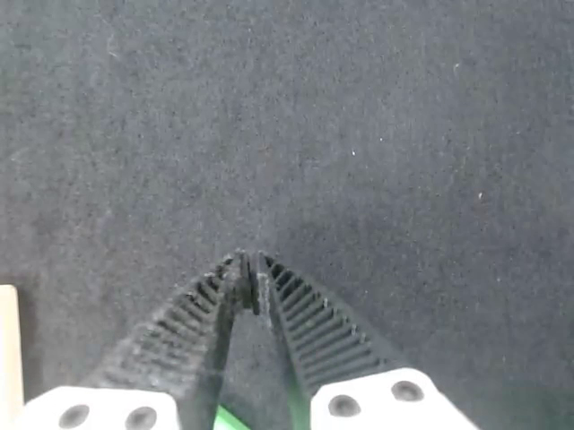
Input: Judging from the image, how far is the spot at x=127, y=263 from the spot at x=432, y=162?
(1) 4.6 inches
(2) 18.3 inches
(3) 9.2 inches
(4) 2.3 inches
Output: 1
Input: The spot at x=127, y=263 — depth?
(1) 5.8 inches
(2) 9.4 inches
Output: 1
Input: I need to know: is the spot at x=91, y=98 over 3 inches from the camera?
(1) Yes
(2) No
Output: 1
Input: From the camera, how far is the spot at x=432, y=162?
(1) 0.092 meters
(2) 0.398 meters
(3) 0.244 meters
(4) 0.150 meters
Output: 4
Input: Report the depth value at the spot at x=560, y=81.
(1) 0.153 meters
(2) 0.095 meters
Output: 1
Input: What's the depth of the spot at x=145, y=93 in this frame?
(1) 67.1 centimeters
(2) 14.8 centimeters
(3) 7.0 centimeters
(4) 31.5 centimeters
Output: 2
